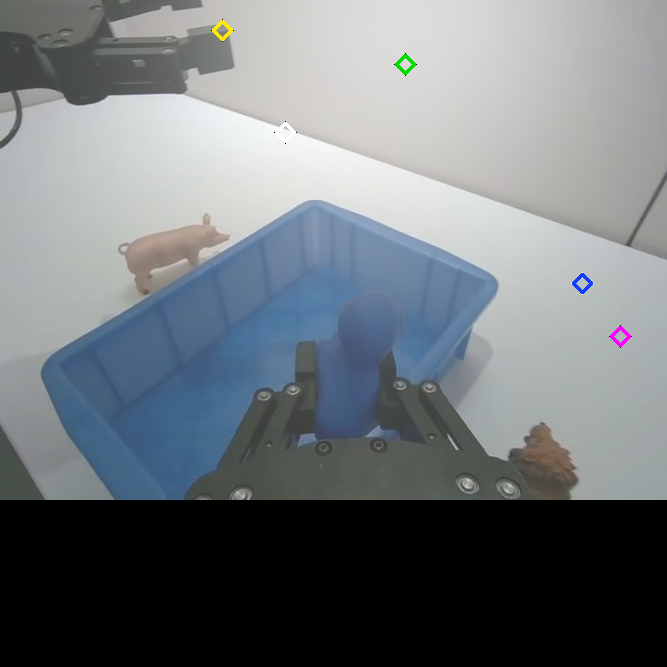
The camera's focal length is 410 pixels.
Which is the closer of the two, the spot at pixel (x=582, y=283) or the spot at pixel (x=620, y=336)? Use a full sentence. Between the spot at pixel (x=582, y=283) and the spot at pixel (x=620, y=336), the one that comes first in depth is the spot at pixel (x=620, y=336).
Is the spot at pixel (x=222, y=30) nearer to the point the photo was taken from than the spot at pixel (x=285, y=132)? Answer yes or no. Yes.
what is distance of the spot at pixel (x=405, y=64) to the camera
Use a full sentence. The camera sees the spot at pixel (x=405, y=64) at a depth of 504mm.
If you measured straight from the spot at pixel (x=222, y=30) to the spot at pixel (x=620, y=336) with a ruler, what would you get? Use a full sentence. A straight line from the spot at pixel (x=222, y=30) to the spot at pixel (x=620, y=336) would be 370mm long.
